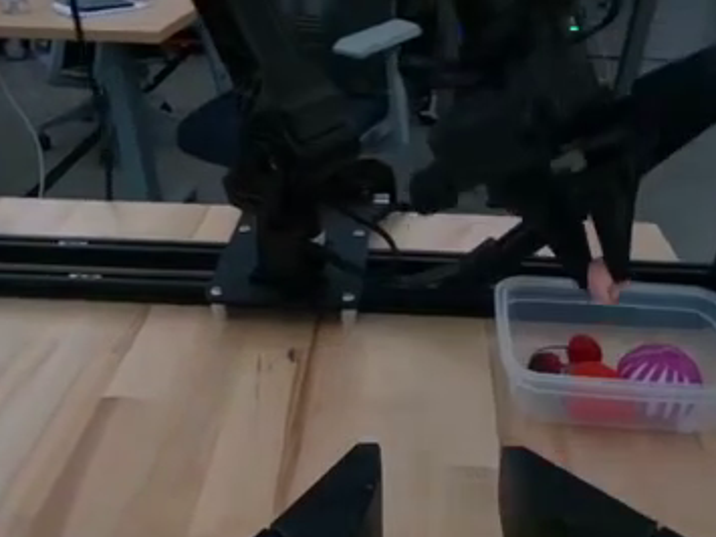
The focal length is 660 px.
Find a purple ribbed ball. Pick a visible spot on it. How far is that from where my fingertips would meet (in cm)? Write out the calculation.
Where the fingertips would meet: at (441, 481), depth: about 11.0 cm
Purple ribbed ball: at (660, 370), depth: about 43.4 cm
Forward = object depth - fingertip depth = 43.4 - 11.0 = 32.4 cm
Right of the fingertips: about 17.6 cm
Down from the fingertips: about -1.7 cm
Distance = sqrt(forward^2 + right^2 + down^2) = sqrt(32.4^2 + 17.6^2 + (-1.7)^2) = 36.9 cm
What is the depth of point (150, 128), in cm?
216.1
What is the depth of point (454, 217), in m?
0.690
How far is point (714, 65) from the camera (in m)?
0.324
